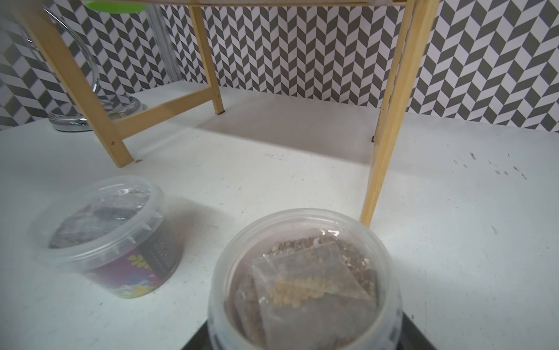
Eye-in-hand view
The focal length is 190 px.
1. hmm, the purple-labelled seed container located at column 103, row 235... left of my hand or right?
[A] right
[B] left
[B] left
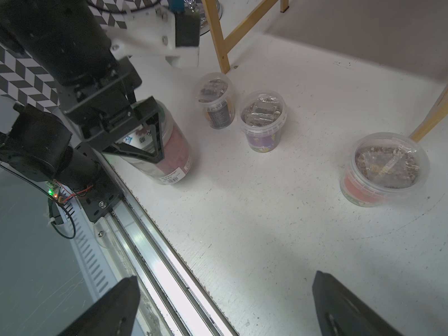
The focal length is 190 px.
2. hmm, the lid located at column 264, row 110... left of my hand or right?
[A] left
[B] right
[B] right
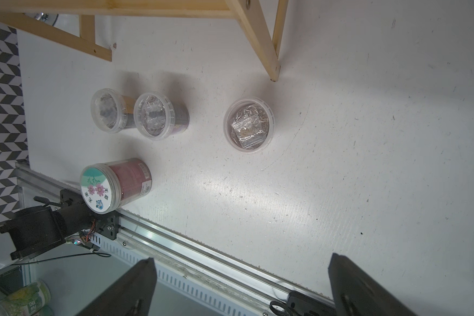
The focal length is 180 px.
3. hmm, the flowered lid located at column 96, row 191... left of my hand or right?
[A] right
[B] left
[B] left
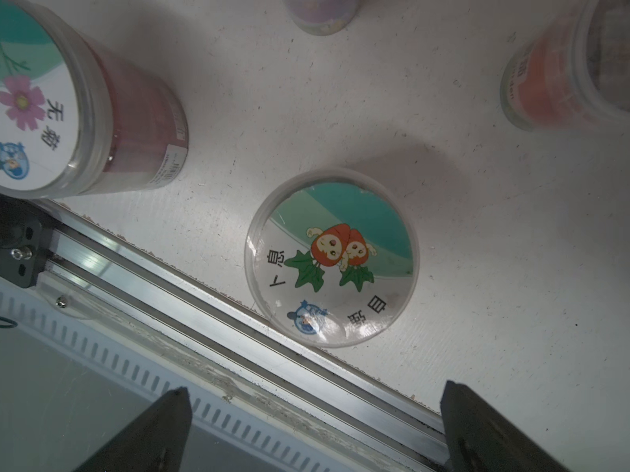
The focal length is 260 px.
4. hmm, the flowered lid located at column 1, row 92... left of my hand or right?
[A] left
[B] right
[A] left
